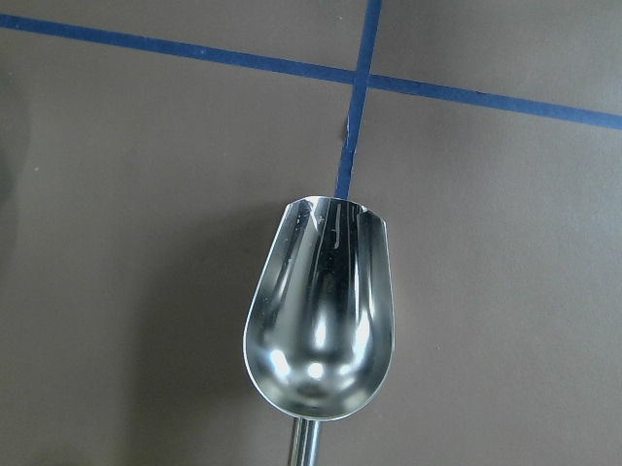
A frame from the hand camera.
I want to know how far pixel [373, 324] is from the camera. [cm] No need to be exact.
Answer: That's 31 centimetres.
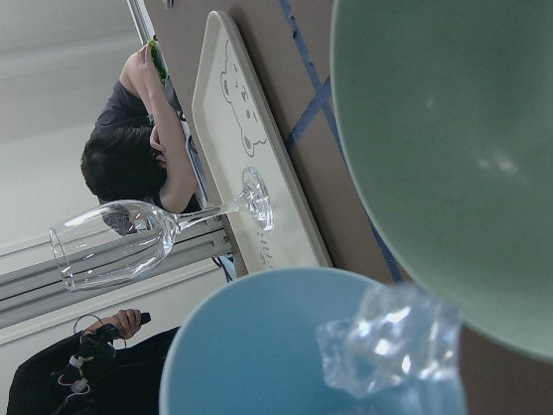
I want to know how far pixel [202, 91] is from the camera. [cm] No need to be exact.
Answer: That's 54 centimetres.
